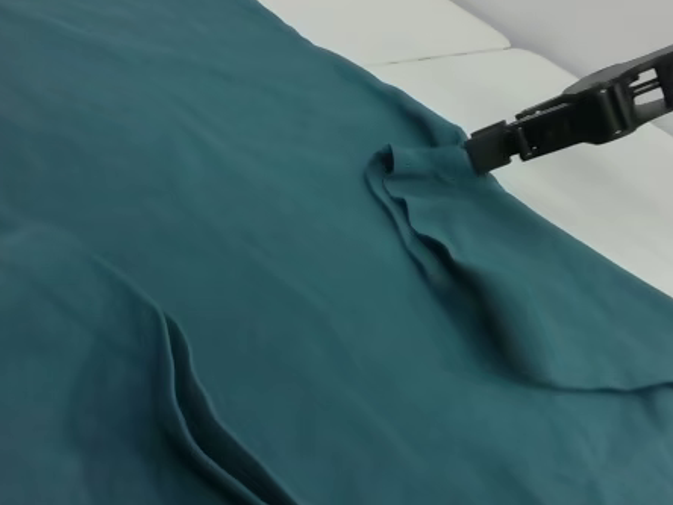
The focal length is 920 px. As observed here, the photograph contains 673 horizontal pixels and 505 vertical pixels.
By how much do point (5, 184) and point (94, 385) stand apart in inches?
5.07

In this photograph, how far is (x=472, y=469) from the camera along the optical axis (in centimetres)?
34.8

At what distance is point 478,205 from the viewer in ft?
1.749

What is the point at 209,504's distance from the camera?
0.931 ft

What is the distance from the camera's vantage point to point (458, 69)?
28.73 inches

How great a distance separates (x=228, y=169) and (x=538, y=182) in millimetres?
232

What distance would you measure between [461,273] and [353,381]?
4.81 inches

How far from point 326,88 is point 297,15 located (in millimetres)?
123

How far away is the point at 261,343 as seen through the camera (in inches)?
14.27

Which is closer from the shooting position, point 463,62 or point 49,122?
point 49,122

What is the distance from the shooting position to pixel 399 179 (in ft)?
1.721

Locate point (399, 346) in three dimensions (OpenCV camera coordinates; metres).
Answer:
(0.027, 0.040, 0.395)

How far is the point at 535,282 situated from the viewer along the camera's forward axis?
1.594 ft

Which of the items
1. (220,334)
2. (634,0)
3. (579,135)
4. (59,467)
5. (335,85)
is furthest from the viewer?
(634,0)

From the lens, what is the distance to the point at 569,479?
14.32 inches

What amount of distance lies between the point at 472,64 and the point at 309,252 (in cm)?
37.7

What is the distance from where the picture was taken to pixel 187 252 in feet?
1.290

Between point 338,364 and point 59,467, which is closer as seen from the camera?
point 59,467

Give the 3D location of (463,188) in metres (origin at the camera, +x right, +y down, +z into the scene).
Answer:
(0.074, -0.038, 0.544)

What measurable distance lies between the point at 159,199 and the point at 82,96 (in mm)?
89

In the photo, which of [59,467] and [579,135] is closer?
[59,467]

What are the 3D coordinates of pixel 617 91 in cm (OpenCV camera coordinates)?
(13.5, -7.7, 44.9)

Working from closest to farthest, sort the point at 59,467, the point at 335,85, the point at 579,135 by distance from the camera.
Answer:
1. the point at 59,467
2. the point at 579,135
3. the point at 335,85
